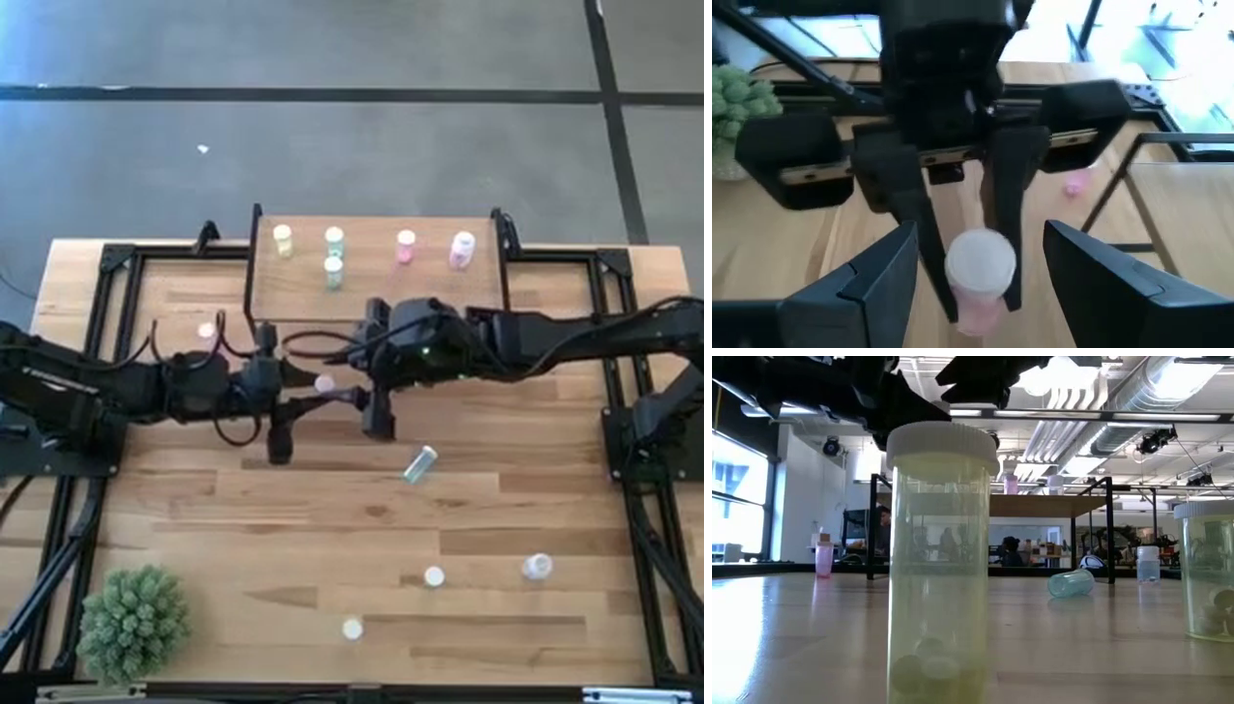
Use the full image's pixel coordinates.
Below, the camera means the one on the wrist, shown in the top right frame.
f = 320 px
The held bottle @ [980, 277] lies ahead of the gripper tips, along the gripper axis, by 6 millimetres.
